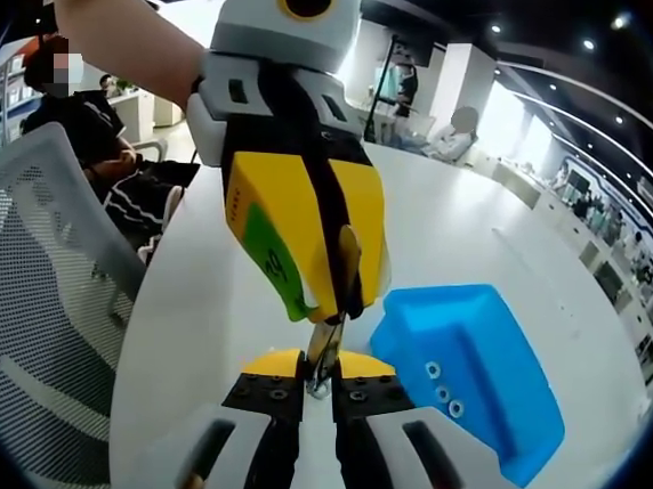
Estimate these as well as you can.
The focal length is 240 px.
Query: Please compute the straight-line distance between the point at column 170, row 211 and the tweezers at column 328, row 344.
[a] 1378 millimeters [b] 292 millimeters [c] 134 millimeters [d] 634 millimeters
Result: d
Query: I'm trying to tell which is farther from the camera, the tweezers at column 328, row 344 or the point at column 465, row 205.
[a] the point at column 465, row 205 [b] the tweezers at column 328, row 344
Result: a
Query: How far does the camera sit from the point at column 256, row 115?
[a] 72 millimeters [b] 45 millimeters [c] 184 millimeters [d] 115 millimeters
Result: a
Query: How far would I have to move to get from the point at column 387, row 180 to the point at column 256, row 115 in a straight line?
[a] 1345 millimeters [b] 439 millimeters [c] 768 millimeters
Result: b
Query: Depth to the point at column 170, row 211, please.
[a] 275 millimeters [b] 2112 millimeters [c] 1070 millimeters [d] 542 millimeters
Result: d
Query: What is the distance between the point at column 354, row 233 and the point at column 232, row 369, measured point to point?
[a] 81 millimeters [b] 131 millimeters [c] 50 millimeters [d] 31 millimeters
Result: b
